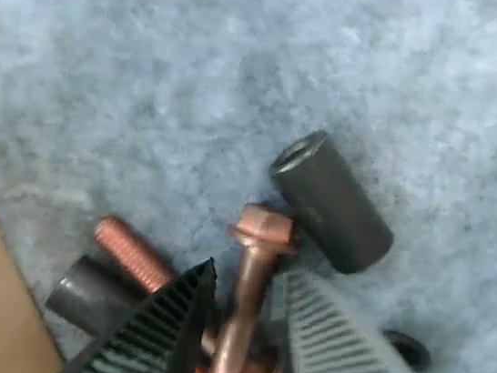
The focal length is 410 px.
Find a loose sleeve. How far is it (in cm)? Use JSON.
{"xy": [330, 203], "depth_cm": 9.8}
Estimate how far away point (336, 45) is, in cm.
9.9
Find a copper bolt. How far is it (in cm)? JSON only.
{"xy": [262, 233], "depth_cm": 10.3}
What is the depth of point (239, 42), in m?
0.101
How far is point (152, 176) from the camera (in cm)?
11.5
